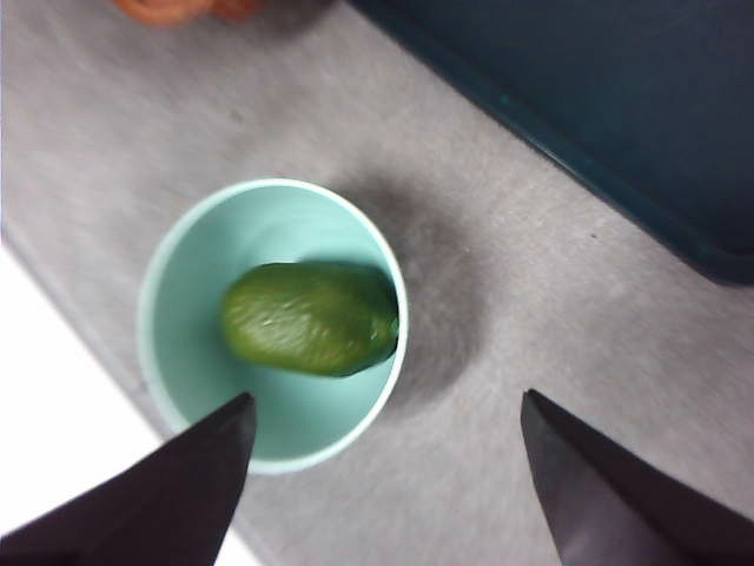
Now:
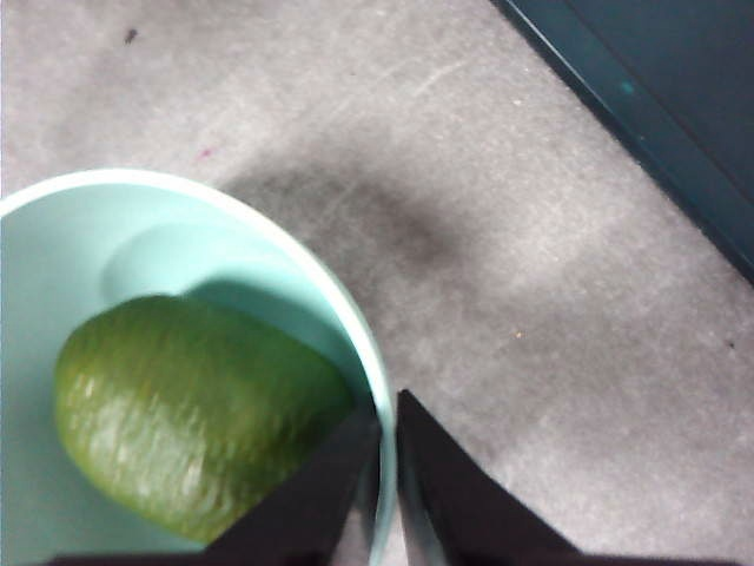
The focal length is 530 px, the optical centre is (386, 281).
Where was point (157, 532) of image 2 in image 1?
[262, 388]
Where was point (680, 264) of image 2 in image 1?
[555, 194]
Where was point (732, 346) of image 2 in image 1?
[594, 236]
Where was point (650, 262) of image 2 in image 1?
[538, 195]
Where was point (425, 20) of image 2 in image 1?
[397, 85]
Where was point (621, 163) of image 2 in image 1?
[513, 143]
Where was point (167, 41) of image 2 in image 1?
[258, 117]
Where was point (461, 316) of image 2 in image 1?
[434, 244]
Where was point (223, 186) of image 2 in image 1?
[291, 191]
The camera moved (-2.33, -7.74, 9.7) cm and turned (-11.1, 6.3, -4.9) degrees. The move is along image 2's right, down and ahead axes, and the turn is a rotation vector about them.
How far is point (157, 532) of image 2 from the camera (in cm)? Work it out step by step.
Same point in image 1: (262, 388)
Lens distortion: small
Without the rotation = (262, 388) rotated by (11.1, -6.3, 4.9) degrees = (197, 272)
Parallax in y = 272 - 532 = -260 px
Pixels from centre = 272 - 281 = -9 px
Depth = (focal length * move down - pixels from centre * move ahead) / parallax = (530 * (-7.74) - (-9) * 9.7) / (-260) = (-4102.2 - (-87.3)) / (-260) = -4014.9 / (-260) = 15.4 cm
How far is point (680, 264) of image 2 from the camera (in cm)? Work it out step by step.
Same point in image 1: (555, 194)
Lens distortion: small
Without the rotation = (555, 194) rotated by (11.1, -6.3, 4.9) degrees = (511, 101)
Parallax in x = 511 - 680 = -169 px
Pixels from centre = 511 - 386 = 125 px
Depth = (focal length * move right - pixels from centre * move ahead) / parallax = (530 * (-2.33) - 125 * 9.7) / (-169) = (-1234.9 - 1212.5) / (-169) = -2447.4 / (-169) = 14.5 cm
